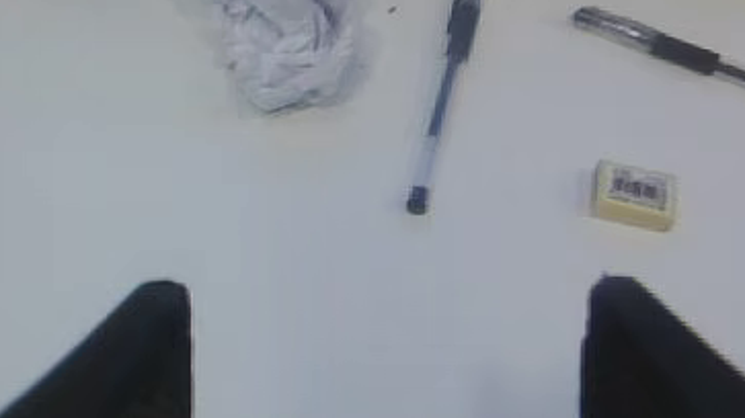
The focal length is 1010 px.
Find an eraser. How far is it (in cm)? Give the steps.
Pixel: (631, 195)
Endpoints: (593, 188), (675, 205)
Apparent size = sqrt((675 - 593)^2 + (205 - 188)^2) = 84 px
Real size ≈ 3.3 cm
Depth = focal length * real size / apparent size = 1010 * 3.3 / 84 = 39.7 cm
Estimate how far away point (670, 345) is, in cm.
9.9
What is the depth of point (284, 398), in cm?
35.1
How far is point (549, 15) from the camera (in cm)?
48.1
